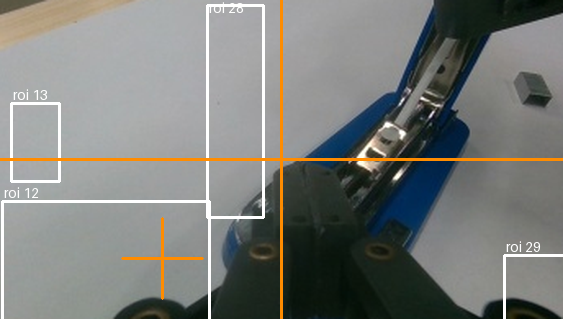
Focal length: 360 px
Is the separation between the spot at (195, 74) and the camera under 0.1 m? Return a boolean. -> false
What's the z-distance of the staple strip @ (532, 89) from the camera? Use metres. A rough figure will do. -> 0.22 m
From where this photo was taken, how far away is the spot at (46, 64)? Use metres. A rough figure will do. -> 0.21 m
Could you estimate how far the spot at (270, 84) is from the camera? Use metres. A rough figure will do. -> 0.21 m
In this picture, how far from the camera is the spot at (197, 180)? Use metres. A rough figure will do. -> 0.16 m
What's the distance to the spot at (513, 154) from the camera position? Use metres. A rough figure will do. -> 0.19 m
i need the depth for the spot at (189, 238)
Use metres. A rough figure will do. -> 0.14 m
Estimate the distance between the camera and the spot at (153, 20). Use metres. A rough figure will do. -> 0.26 m
